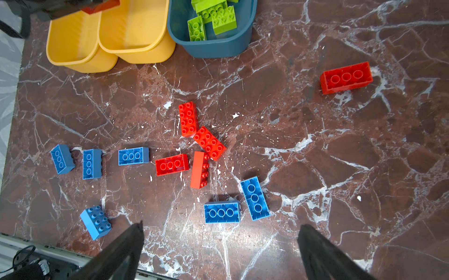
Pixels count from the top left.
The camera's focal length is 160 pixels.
The lone red brick at <346, 77> is how far from the camera?
0.262 m

Not the length, the width: how wide is the lone red brick at <346, 77>?
0.036 m

Compute the depth of the marble table at <316, 157> in camera coordinates.
0.275 m

